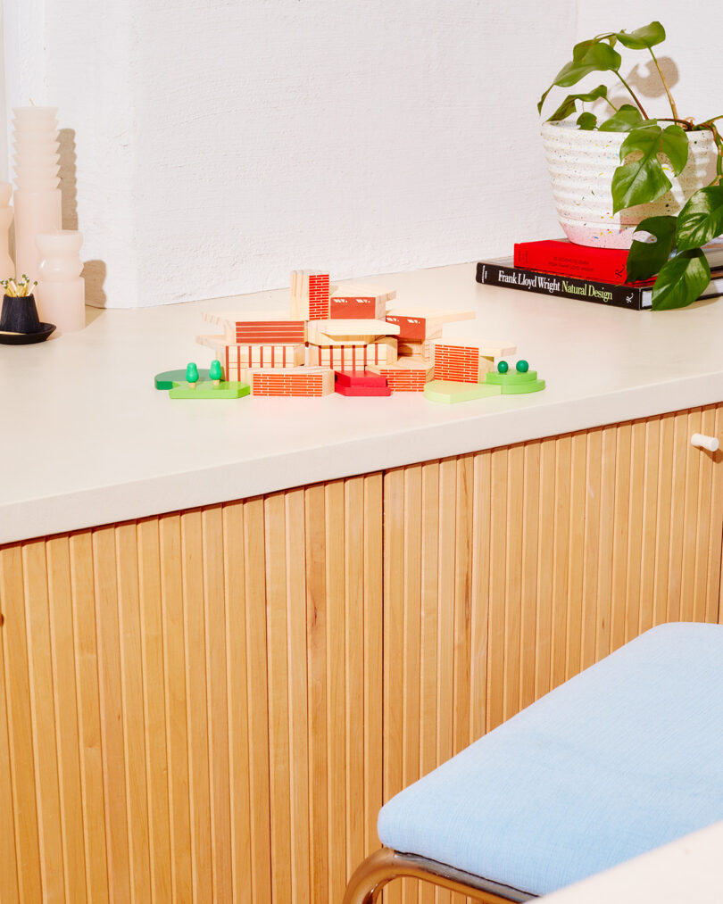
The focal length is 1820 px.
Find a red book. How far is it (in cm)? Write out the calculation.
Location: (574, 261)
Edges: (514, 252), (652, 280)
Apparent size = sqrt((652 - 514)^2 + (280 - 252)^2) = 141 px
Physical size ≈ 19.8 cm
Distance = focal length * physical size / apparent size = 1820 * 19.8 / 141 = 255.6 cm
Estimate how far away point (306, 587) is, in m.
1.888
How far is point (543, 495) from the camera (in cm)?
203.4
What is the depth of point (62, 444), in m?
1.831
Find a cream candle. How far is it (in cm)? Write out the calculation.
Location: (34, 183)
Edges: (30, 280), (38, 107)
Apparent size = sqrt((38 - 30)^2 + (280 - 107)^2) = 173 px
Physical size ≈ 22.3 cm
Distance = focal length * physical size / apparent size = 1820 * 22.3 / 173 = 234.6 cm
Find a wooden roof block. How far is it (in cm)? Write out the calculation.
Location: (353, 328)
Edges: (308, 327), (399, 328)
Apparent size = sqrt((399 - 308)^2 + (328 - 327)^2) = 91 px
Physical size ≈ 10.2 cm
Distance = focal length * physical size / apparent size = 1820 * 10.2 / 91 = 204.0 cm
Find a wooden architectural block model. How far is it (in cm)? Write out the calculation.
Location: (358, 346)
Edges: (198, 338), (543, 381)
Apparent size = sqrt((543 - 198)^2 + (381 - 338)^2) = 348 px
Physical size ≈ 39.3 cm
Distance = focal length * physical size / apparent size = 1820 * 39.3 / 348 = 205.5 cm
